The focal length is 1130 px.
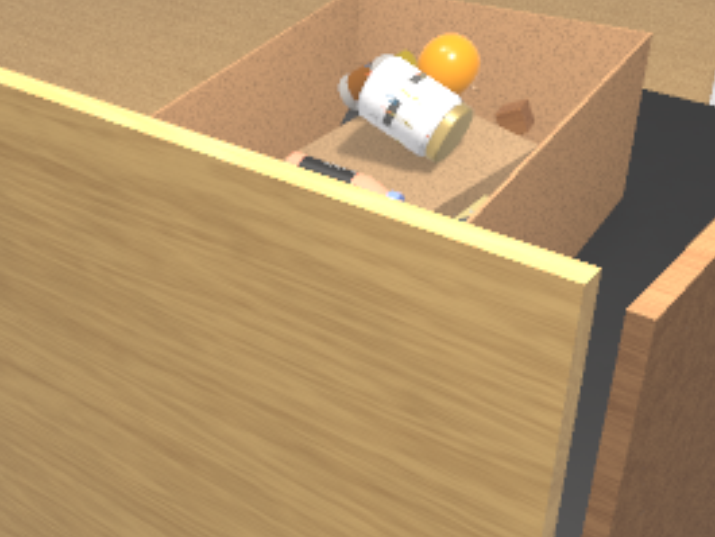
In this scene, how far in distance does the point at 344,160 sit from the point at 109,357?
1.779ft

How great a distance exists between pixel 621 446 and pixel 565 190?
53.2 centimetres

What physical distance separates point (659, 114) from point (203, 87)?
764 millimetres

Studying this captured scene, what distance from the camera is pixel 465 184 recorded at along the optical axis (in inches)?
51.47

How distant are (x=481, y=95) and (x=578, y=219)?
27.5 cm

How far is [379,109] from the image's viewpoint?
4.330 feet

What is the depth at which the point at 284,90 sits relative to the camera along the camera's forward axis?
149.1 centimetres

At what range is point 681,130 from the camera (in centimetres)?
172.4

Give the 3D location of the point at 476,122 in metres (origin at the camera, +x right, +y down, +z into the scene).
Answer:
(0.139, -0.172, 1.402)

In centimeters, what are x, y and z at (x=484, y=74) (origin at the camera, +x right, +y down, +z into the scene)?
(16.5, -25.5, 156.7)

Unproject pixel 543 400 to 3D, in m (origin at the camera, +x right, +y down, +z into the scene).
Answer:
(0.107, 0.077, 0.669)

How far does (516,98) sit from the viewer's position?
1561 mm

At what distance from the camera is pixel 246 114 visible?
142.3 centimetres

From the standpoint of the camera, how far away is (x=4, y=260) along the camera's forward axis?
95.5 centimetres

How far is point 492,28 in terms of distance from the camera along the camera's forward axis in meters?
1.532

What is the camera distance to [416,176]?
133.7 centimetres

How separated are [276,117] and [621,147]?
432 millimetres
